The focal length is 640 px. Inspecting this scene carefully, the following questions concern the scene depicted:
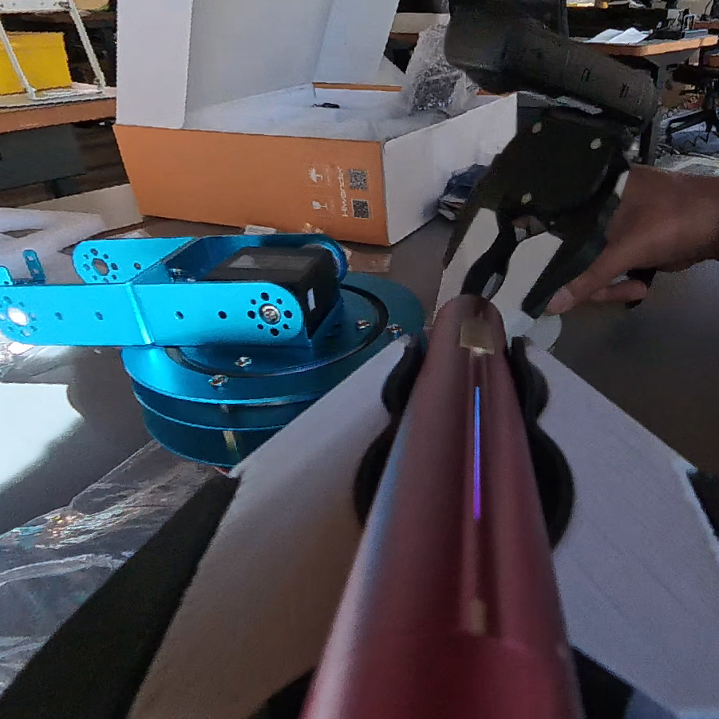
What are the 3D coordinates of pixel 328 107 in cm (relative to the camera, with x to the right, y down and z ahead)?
(-2.8, -31.2, 85.1)

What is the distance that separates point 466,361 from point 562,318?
0.34 m

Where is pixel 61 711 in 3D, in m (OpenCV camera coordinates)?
(-0.028, 0.035, 0.067)

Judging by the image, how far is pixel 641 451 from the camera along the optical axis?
92 millimetres

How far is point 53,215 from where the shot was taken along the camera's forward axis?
2.187 feet

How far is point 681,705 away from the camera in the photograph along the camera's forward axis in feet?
0.19

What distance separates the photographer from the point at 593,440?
3.75 inches

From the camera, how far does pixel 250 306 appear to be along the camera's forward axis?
248 mm

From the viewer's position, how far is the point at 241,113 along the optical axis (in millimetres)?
788

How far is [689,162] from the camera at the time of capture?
3.79 meters

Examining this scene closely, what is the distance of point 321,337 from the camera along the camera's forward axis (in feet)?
0.88

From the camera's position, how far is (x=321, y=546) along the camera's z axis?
0.08m

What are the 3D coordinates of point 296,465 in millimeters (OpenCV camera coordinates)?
(-8, 16, 98)
